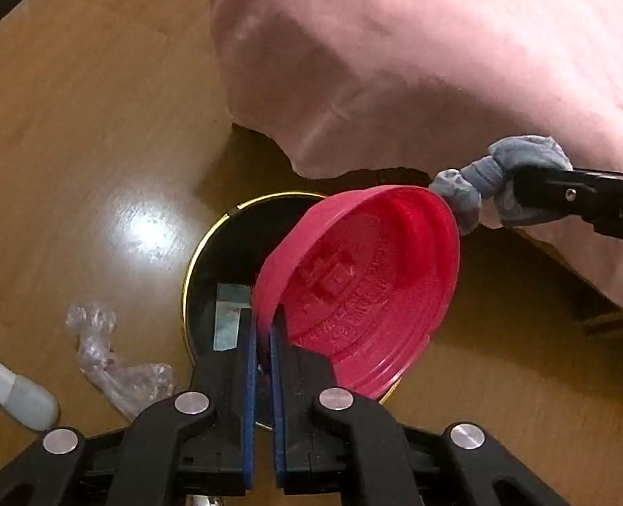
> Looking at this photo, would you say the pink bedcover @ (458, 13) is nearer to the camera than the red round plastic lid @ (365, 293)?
No
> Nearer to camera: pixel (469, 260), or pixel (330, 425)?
Pixel (330, 425)
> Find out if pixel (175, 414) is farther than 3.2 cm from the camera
Yes
